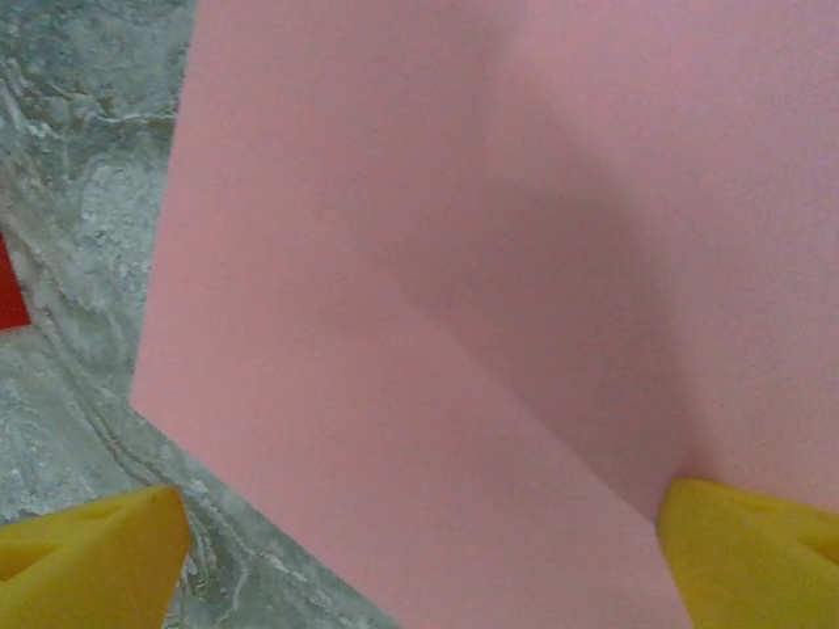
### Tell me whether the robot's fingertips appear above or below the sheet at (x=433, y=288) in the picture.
below

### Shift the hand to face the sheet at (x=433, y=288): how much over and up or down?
right: 0.2 cm / up: 3.1 cm

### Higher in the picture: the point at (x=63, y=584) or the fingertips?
the fingertips

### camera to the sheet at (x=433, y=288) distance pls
10.7 cm

